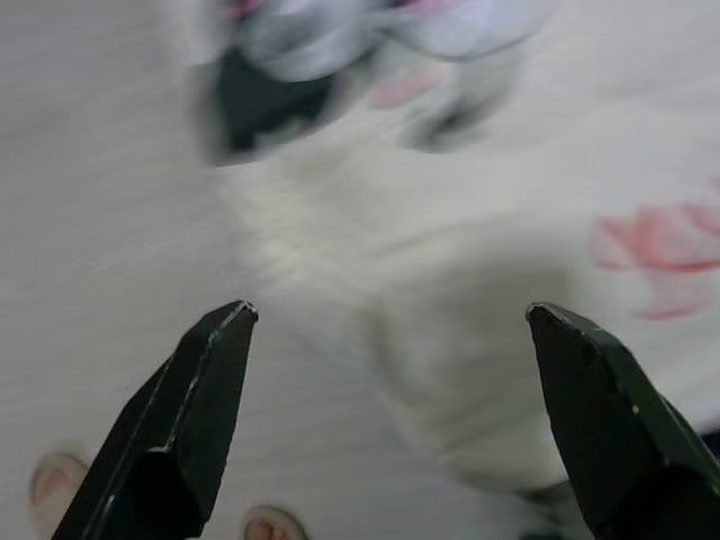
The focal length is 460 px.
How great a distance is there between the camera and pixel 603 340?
3.28 inches

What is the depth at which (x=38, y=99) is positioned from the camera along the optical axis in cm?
88.2

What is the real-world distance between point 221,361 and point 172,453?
0.067 feet

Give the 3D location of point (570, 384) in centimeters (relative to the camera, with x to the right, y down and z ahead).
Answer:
(4.0, 2.3, 8.9)

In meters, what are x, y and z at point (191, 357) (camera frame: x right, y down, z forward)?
(-0.030, 0.015, 0.078)

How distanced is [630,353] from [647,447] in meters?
0.02

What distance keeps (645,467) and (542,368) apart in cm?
3.9

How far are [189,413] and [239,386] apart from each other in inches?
1.10

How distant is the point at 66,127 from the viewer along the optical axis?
87.4 cm

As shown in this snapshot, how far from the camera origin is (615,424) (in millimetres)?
73

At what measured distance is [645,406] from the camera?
70mm

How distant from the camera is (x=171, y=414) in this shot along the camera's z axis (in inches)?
2.71

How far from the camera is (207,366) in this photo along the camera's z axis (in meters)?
0.08

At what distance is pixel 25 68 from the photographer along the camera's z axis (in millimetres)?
882

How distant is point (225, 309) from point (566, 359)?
0.230 feet

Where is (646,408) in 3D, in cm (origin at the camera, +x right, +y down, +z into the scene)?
(4.3, 2.2, 7.0)

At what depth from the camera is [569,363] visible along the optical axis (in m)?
0.09

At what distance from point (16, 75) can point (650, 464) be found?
1162 millimetres
